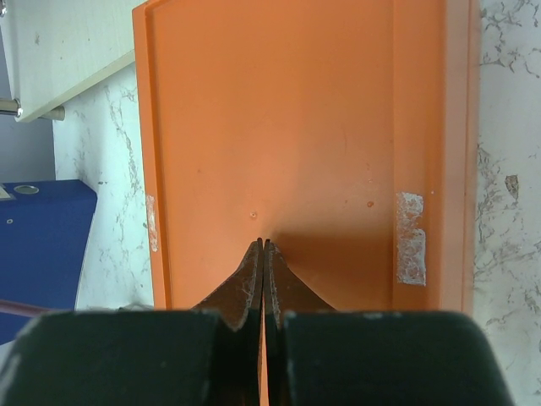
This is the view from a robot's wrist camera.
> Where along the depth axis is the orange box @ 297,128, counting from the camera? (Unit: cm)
13.7 centimeters.
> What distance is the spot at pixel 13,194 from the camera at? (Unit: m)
0.459 meters.
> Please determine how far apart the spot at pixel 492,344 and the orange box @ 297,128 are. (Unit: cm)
21.6 centimeters.
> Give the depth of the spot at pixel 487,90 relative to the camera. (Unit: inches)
8.5 inches.
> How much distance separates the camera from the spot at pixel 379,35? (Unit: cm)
11.2 centimeters.
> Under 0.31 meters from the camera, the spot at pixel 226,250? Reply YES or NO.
YES.
